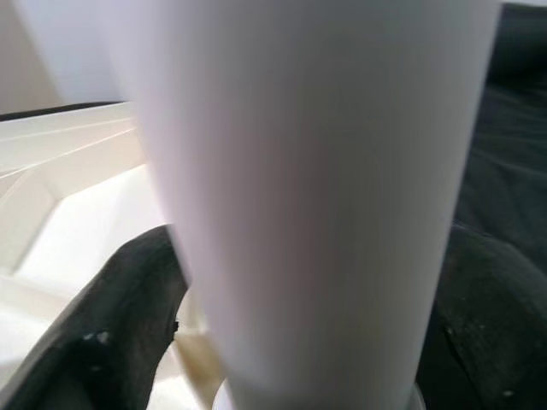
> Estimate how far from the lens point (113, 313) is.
2.3 in
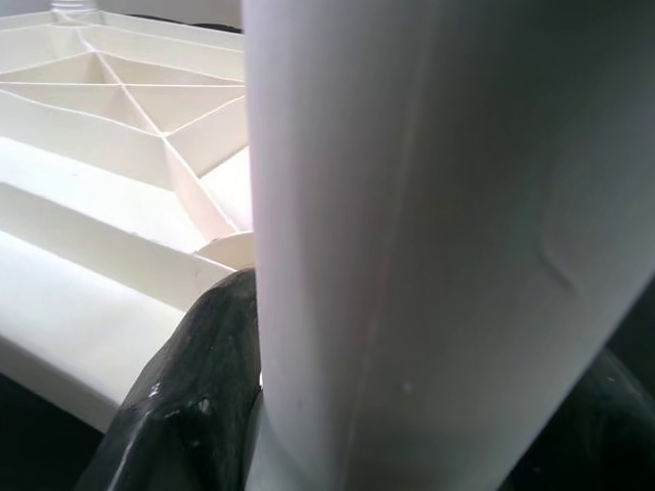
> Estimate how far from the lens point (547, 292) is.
2.0 in
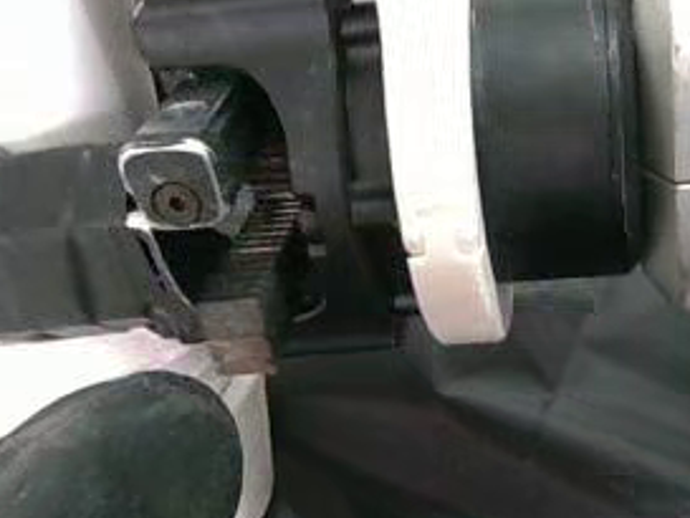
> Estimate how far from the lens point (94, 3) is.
5.5 in
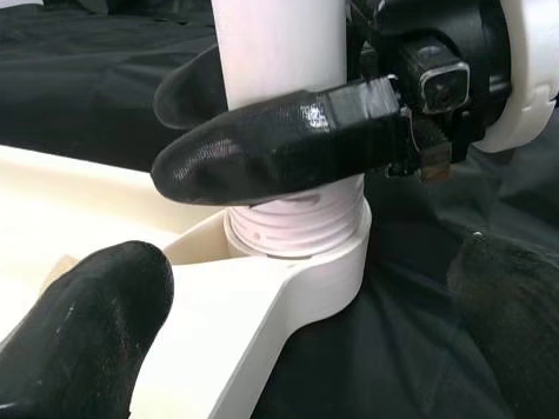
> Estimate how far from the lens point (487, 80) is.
5.0 in
